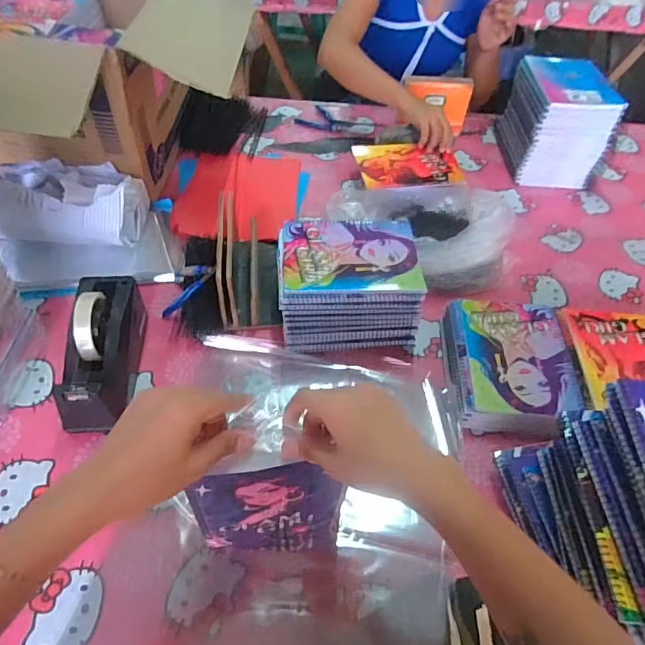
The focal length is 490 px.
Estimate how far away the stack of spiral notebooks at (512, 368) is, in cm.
70.9
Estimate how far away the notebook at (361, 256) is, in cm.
71.6
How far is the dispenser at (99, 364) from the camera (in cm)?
65.4
